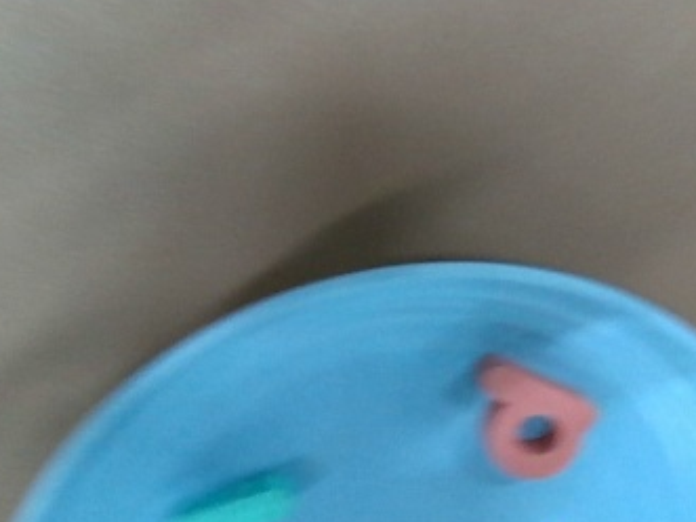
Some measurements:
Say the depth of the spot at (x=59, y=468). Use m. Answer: 0.170 m
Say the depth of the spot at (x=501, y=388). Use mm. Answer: 189 mm
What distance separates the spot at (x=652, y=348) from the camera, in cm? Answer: 18.2 cm
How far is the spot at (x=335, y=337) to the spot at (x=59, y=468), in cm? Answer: 6.3 cm
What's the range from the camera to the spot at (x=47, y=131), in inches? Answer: 6.8 in
